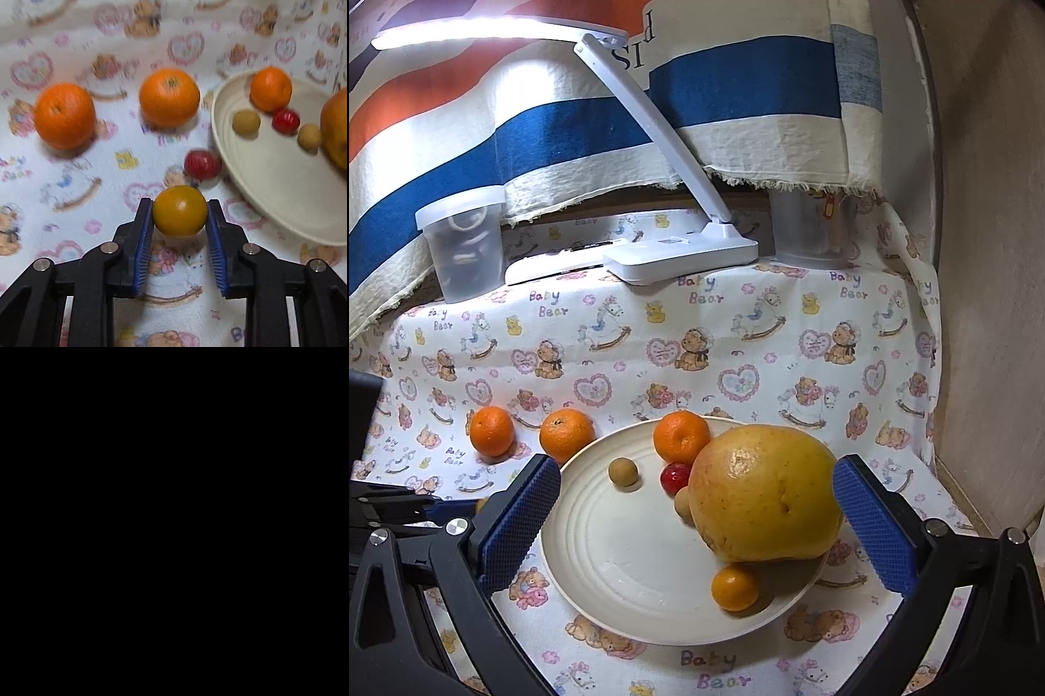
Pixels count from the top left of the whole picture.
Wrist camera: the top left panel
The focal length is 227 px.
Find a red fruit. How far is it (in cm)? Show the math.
Pixel: (203, 164)
Endpoints: (184, 160), (221, 170)
Size in pixels = sqrt((221 - 184)^2 + (170 - 160)^2) = 38 px
True size ≈ 2.6 cm
Distance = focal length * true size / size in pixels = 227 * 2.6 / 38 = 15.5 cm
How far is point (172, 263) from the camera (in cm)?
12.4
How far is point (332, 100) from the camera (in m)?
0.163
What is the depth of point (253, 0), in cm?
17.4
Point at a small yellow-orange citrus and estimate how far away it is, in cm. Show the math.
Pixel: (179, 211)
Endpoints: (152, 211), (208, 211)
Size in pixels = 208 - 152 = 56 px
True size ≈ 2.7 cm
Distance = focal length * true size / size in pixels = 227 * 2.7 / 56 = 10.9 cm
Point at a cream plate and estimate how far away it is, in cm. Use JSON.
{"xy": [282, 207], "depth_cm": 15.3}
